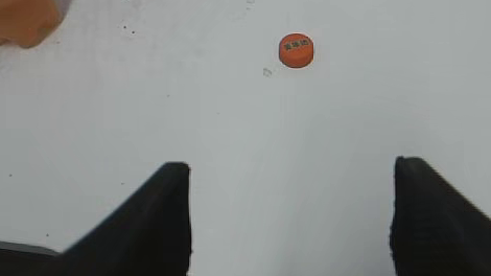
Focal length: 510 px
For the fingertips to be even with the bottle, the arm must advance 29.3 centimetres.
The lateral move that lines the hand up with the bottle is 21.0 centimetres to the left.
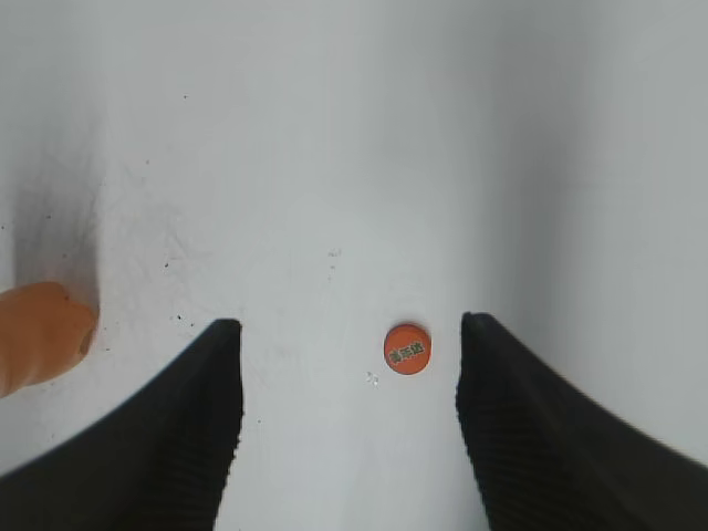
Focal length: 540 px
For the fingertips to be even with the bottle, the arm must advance 17.9 centimetres.
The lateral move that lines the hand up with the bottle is 17.7 centimetres to the left.
